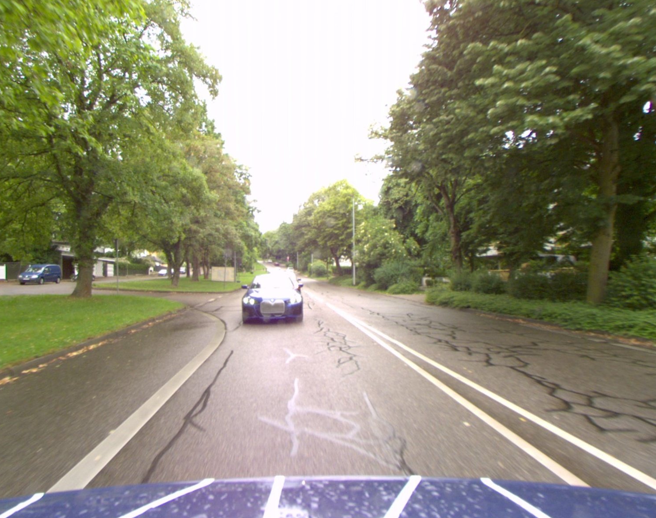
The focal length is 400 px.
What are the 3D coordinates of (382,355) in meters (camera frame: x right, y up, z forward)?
(0.98, -1.84, 7.77)

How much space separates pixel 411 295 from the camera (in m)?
26.2

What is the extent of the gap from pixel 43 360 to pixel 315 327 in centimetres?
680

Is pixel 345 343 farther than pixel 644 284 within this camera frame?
No

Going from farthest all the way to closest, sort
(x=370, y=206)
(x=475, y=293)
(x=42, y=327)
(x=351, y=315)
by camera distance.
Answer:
(x=370, y=206) > (x=475, y=293) > (x=351, y=315) > (x=42, y=327)

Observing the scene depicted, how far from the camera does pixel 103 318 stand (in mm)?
12168

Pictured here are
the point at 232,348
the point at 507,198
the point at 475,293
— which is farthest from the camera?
the point at 475,293

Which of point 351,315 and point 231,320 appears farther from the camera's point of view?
point 351,315

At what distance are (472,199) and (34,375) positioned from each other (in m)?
25.9

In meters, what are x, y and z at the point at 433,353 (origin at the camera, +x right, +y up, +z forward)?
(1.96, -1.84, 8.00)

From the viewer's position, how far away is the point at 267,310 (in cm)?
1133

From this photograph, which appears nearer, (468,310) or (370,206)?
(468,310)

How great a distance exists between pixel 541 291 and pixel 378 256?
1687 cm

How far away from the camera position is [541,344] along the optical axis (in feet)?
31.8

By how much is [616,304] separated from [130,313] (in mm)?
14399

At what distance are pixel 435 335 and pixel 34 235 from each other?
714 inches

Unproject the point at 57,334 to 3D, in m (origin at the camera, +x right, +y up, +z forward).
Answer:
(-6.70, -1.84, 9.08)

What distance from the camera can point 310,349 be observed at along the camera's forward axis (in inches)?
336

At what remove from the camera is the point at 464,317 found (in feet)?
48.6

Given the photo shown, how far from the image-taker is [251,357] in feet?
25.2

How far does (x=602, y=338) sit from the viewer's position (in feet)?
34.4

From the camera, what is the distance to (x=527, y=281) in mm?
14723

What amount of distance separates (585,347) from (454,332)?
123 inches
